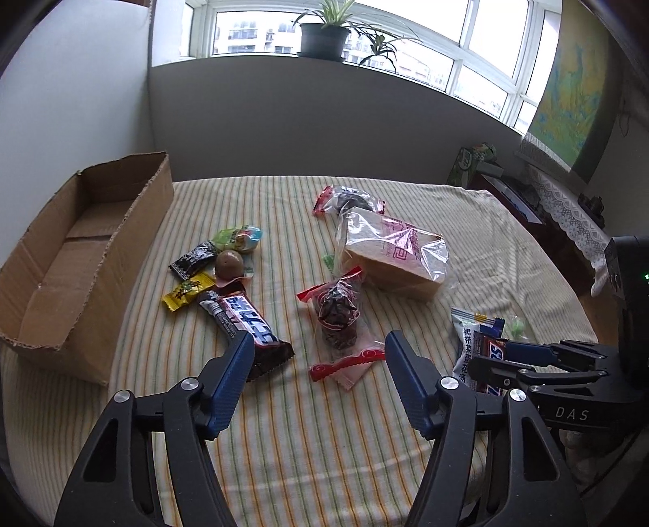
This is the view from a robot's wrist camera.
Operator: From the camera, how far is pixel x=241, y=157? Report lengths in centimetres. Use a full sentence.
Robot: Along the camera's viewing axis, pixel x=241, y=157 is 69.1 cm out.
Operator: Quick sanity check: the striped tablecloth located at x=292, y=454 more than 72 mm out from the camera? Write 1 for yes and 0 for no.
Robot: 1
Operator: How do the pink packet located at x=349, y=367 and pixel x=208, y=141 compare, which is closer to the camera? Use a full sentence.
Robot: For the pink packet located at x=349, y=367 versus pixel x=208, y=141, closer to the camera is the pink packet located at x=349, y=367.
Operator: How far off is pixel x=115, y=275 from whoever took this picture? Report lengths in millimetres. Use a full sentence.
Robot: The camera sees pixel x=115, y=275 at a depth of 143 mm.
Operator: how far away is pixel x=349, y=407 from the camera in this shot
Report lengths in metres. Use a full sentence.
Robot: The distance between the lens and pixel x=349, y=407 is 0.149 m.
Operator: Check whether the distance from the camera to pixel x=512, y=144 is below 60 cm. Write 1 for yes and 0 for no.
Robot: 0
